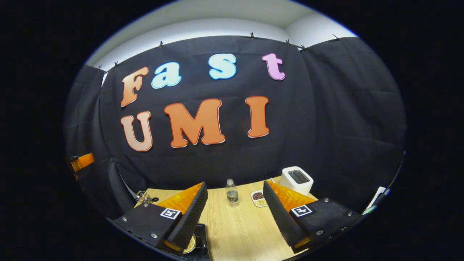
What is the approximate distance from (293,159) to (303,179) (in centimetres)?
37.9

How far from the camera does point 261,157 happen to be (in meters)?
0.760

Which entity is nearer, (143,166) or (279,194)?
(279,194)

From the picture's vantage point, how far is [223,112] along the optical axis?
26.39 inches

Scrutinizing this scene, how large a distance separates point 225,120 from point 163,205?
24.79 inches

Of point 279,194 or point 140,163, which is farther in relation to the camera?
point 140,163

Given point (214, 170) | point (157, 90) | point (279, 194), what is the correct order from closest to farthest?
1. point (279, 194)
2. point (157, 90)
3. point (214, 170)

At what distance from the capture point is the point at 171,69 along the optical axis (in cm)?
54.7

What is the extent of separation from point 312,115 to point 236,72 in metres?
0.696

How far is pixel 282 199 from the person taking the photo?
0.087 metres

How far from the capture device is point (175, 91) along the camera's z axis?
0.590 metres

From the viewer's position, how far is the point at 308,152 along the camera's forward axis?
0.831m

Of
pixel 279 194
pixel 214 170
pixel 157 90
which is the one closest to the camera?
pixel 279 194

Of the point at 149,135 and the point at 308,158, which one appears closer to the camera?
the point at 149,135

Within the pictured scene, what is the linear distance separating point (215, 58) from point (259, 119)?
53.6 cm

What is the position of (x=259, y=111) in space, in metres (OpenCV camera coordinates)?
(0.165, -0.154, 0.694)

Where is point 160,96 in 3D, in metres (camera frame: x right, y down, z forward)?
(-0.436, -0.254, 0.567)

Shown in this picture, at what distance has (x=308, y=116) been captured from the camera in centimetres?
77.4

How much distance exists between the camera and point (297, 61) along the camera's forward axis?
2.263 feet

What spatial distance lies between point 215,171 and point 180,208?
69.2 centimetres

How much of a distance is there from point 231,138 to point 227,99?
0.271m

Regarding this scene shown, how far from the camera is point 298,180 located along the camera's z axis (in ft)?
1.501

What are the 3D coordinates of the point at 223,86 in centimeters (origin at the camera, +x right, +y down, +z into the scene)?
(-5.6, -32.1, 64.7)
